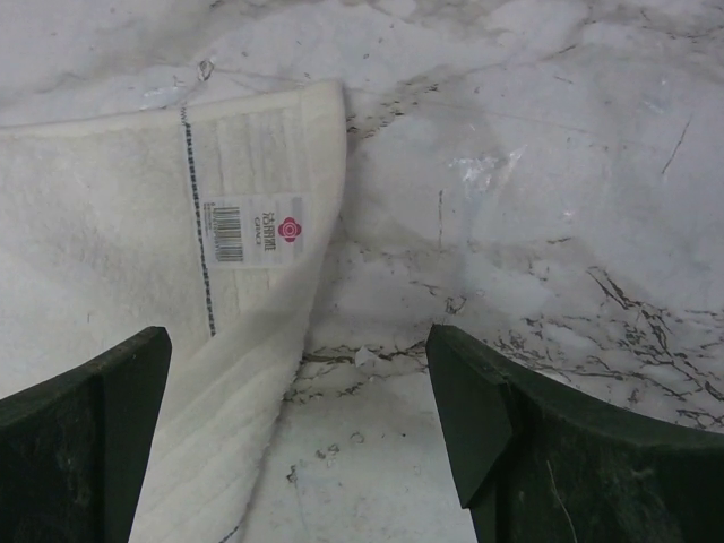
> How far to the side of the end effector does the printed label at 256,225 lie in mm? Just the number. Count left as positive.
20
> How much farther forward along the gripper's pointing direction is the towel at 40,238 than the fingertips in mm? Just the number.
77
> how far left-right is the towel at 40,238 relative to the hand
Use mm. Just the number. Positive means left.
122
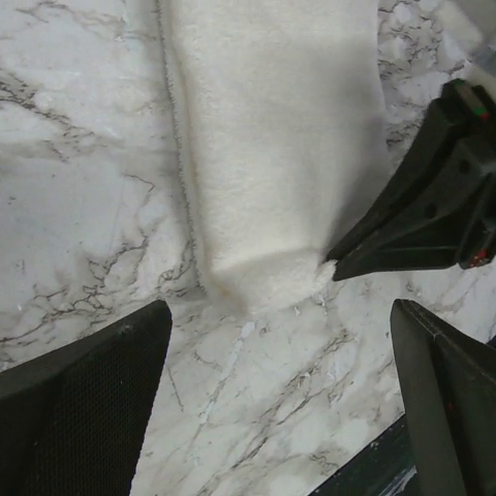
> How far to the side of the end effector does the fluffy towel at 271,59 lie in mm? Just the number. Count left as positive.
9
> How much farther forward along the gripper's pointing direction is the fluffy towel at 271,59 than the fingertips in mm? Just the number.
168
